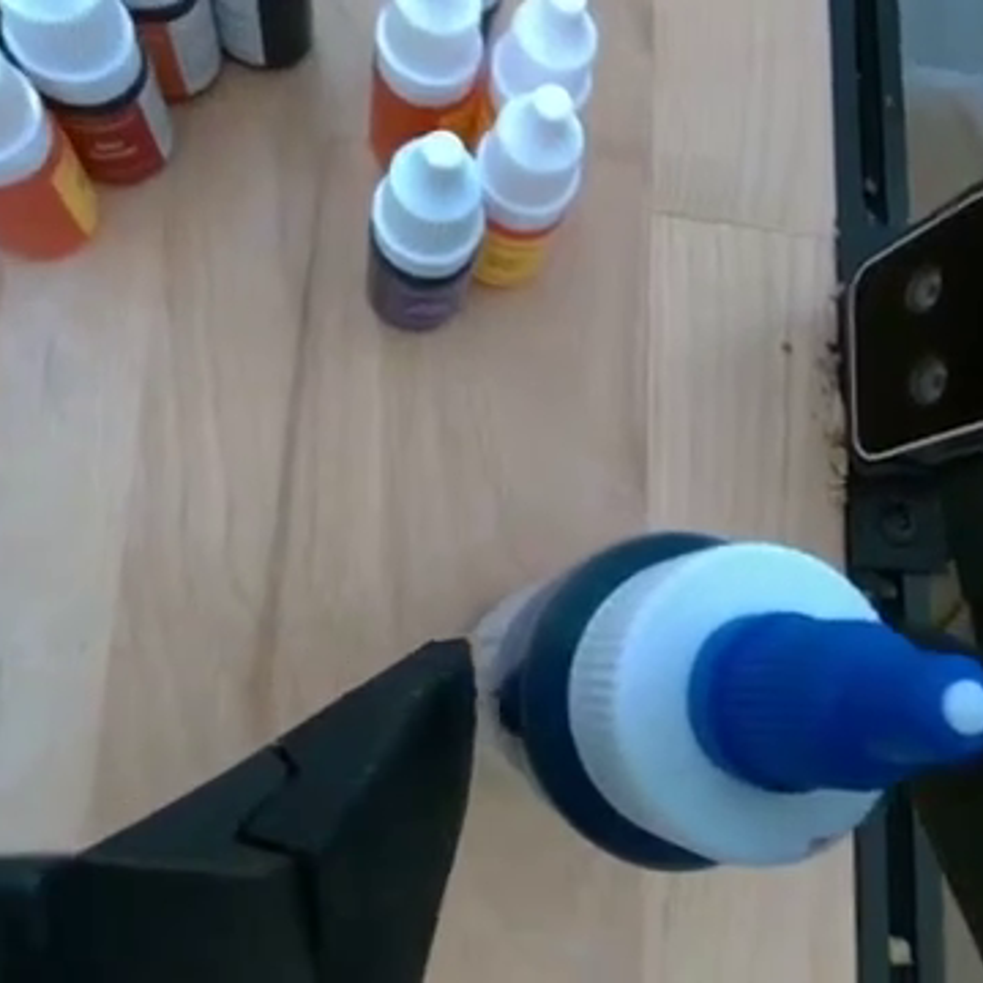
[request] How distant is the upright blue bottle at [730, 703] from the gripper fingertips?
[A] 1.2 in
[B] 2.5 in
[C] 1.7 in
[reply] C
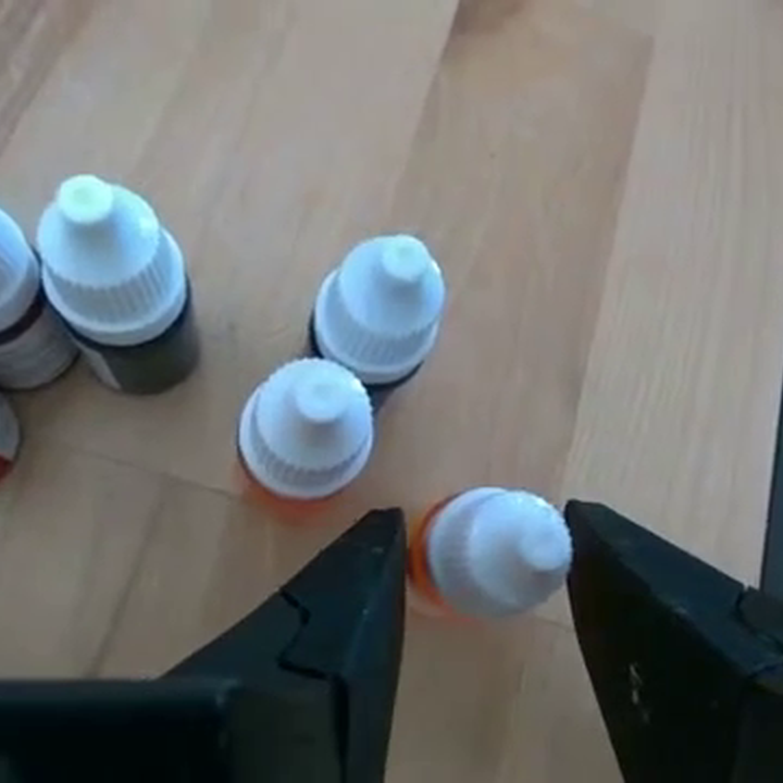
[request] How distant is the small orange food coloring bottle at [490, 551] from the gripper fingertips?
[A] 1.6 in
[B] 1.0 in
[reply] B
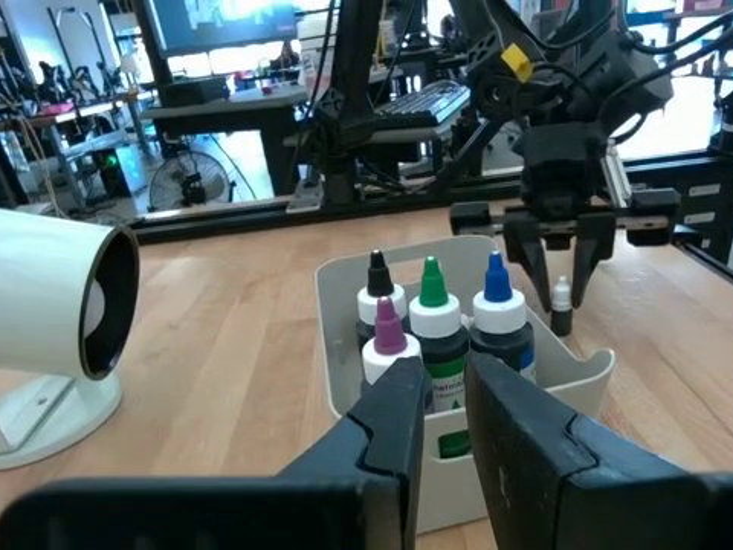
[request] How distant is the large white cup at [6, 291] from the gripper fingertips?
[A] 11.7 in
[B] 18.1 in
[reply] A
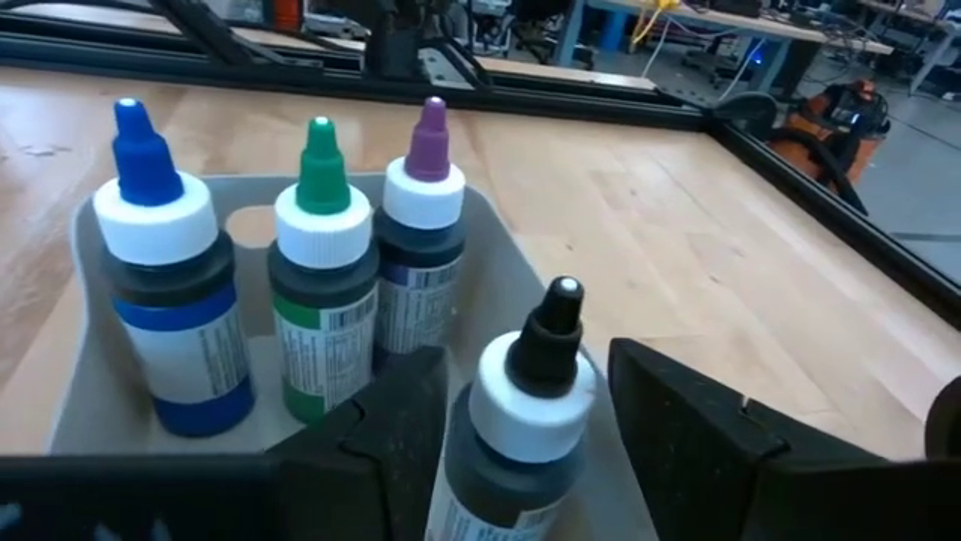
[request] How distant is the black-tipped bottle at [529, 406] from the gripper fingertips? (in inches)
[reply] 0.6 in
